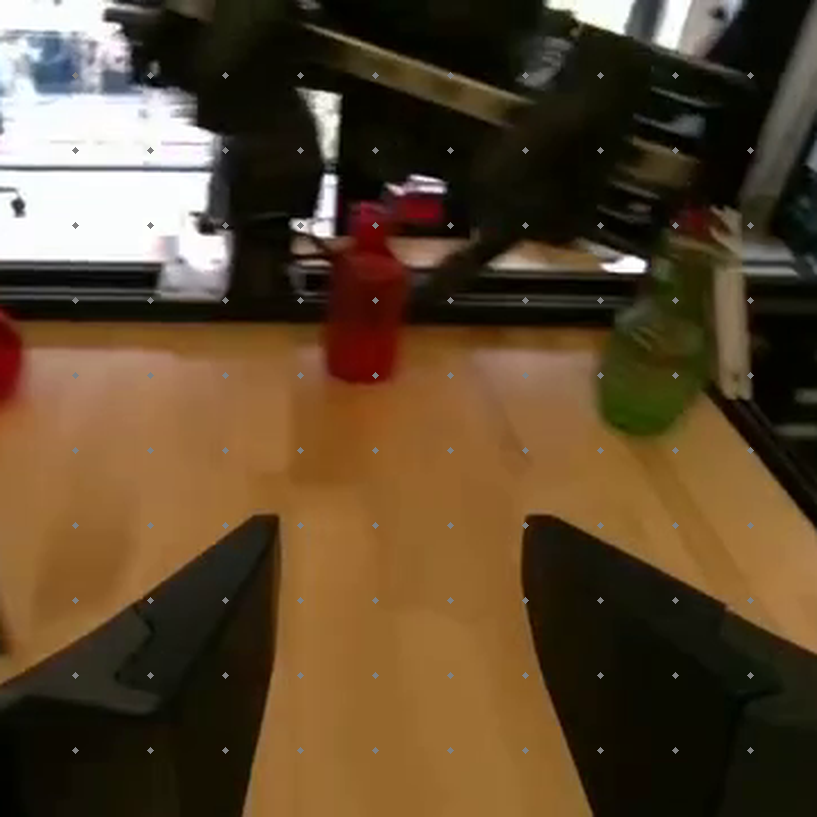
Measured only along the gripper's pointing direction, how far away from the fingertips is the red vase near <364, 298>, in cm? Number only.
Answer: 42.1
